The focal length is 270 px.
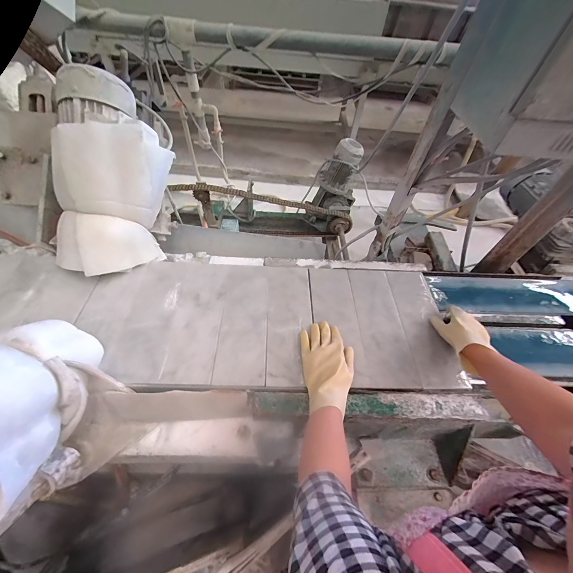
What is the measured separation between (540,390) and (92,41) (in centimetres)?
272.6

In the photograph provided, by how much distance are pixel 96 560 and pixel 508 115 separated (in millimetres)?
1494

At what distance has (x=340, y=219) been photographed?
1.509 m

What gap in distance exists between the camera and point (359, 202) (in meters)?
2.243

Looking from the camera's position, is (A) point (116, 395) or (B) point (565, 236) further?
(B) point (565, 236)

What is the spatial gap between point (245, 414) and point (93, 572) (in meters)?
0.873

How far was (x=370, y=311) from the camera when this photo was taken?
0.633m

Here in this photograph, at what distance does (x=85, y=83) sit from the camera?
1.851ft

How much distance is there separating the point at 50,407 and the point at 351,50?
1820 millimetres

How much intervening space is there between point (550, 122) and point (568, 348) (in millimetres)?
557

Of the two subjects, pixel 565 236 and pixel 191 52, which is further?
pixel 191 52

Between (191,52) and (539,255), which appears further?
(191,52)

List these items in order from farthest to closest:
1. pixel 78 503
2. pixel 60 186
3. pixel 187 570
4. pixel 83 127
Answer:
pixel 78 503, pixel 60 186, pixel 83 127, pixel 187 570

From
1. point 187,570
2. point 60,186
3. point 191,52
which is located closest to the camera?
point 187,570

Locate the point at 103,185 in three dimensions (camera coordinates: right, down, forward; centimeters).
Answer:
(-39.6, -21.9, 58.0)

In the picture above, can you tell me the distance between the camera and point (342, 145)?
136.5cm

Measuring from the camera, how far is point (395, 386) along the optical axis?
0.527 meters

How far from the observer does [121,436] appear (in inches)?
19.67

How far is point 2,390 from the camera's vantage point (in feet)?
1.077

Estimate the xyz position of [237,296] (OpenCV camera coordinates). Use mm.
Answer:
(-113, 22, 626)

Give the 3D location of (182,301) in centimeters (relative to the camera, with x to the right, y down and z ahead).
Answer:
(-23.8, 3.5, 61.5)

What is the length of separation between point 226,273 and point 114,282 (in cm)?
25.8

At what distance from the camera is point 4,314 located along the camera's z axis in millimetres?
559
